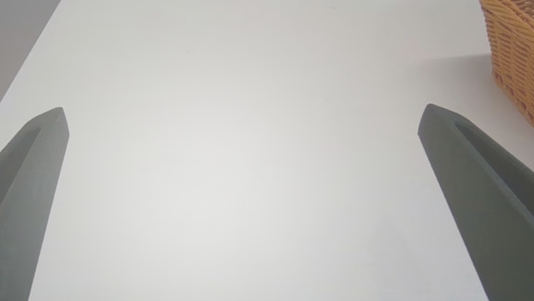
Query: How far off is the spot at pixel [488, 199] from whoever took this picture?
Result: 3.9in
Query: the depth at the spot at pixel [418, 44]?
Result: 21.0in
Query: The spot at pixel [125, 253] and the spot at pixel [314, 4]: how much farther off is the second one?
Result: 11.0in
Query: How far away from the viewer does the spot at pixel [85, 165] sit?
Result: 15.4in
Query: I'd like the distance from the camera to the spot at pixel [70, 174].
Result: 15.1in
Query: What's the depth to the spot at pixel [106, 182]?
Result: 14.8in
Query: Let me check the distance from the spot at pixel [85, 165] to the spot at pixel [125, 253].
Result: 4.1in
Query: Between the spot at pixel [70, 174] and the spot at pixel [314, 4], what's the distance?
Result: 15.0in
